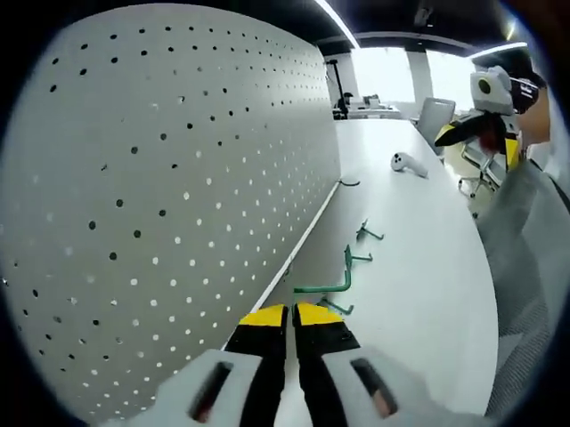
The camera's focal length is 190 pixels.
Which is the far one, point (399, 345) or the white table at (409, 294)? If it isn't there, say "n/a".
the white table at (409, 294)

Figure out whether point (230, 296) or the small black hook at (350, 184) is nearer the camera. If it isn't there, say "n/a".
point (230, 296)

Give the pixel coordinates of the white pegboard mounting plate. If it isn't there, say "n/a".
(169, 187)

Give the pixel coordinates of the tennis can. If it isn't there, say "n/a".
n/a

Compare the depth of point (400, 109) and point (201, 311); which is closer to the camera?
point (201, 311)

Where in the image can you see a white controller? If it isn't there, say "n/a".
(408, 163)

